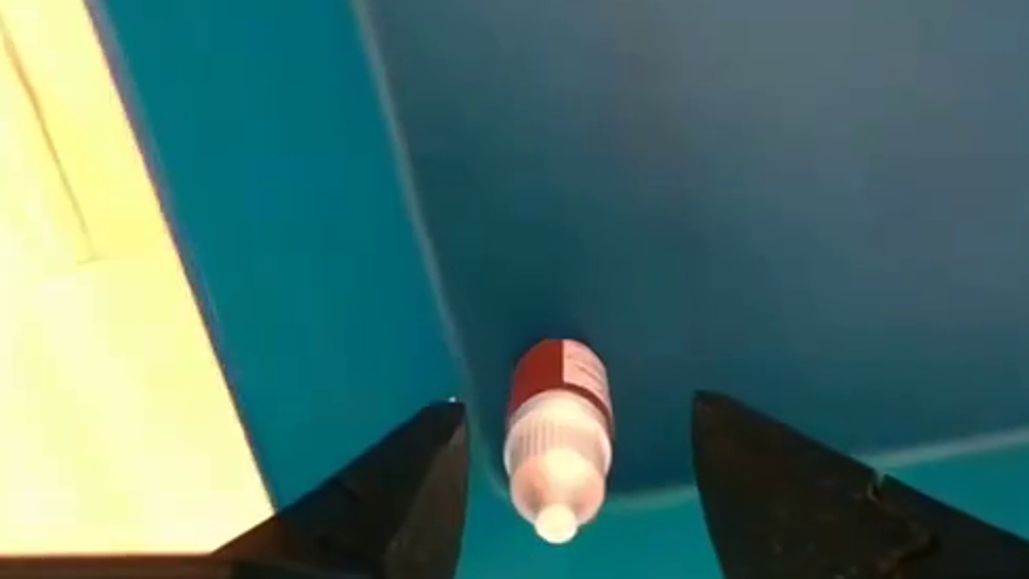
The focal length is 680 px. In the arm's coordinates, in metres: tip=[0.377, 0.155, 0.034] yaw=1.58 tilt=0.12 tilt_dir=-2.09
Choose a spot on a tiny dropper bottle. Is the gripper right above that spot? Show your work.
Tiny dropper bottle: at (556, 430)
Going straight down, the gripper lands at: (582, 382)
Gap right in the picture ≈ -0.004 m
Gap up in the picture ≈ -0.004 m
Picture right, in the arm's axes = (cos(yaw), sin(yaw)) = (cos(1.58), sin(1.58)) = (-0.009, 1.000)
Picture up, in the arm's axes = (-sin(yaw), cos(yaw)) = (-1.000, -0.009)
Move = gap right * picture right + gap up * picture up = -0.004 * (-0.009, 1.000) + (-0.004) * (-1.000, -0.009) = (0.004, -0.004) m
Goal = tip + move = (0.377, 0.155) + (0.004, -0.004) = (0.381, 0.151) m
Distance to move = sqrt(0.004^2 + (-0.004)^2) = 0.006 m
Lined up (within 0.02 m)? 0.006 < 0.02, so yes
